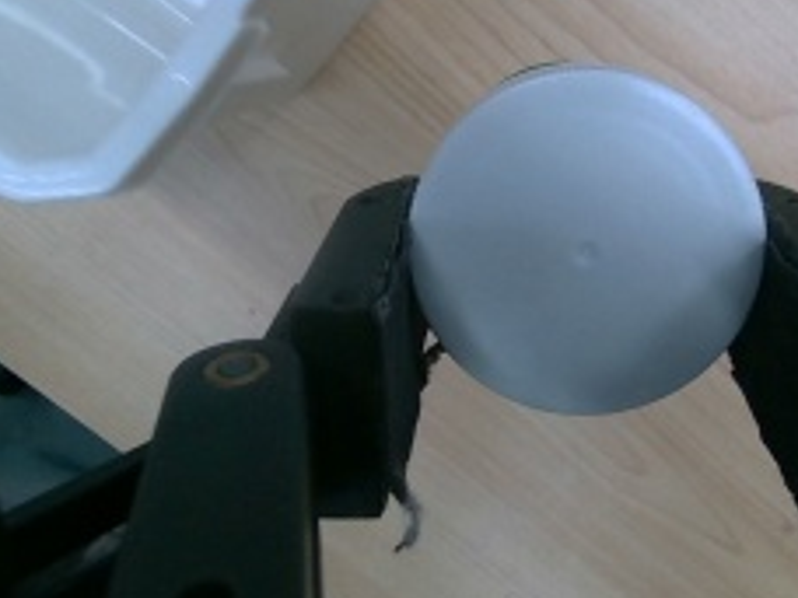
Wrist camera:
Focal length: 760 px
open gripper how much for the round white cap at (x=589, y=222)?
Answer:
1.6 inches.
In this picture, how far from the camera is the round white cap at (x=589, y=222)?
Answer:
3.4 inches.
